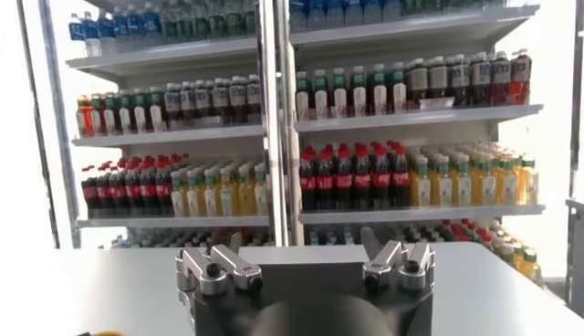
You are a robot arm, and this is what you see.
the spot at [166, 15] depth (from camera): 127 cm
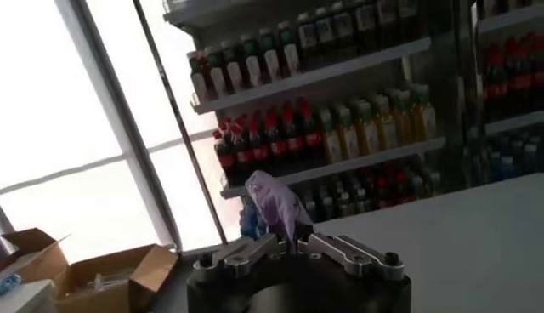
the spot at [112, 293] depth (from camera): 151 cm
